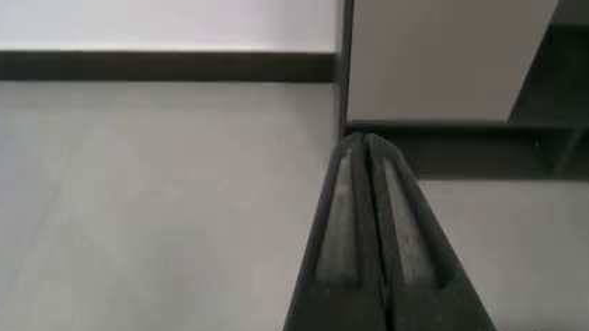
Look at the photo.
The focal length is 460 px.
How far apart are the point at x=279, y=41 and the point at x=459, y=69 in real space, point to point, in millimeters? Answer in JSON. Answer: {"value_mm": 347}
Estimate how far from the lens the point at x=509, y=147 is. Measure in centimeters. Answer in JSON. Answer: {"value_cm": 69.1}
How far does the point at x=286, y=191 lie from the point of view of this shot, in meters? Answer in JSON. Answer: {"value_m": 0.665}
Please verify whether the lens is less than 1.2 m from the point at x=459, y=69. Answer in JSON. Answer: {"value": true}
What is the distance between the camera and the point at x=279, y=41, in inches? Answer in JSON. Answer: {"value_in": 30.2}
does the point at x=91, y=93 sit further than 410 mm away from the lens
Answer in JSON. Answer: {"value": true}
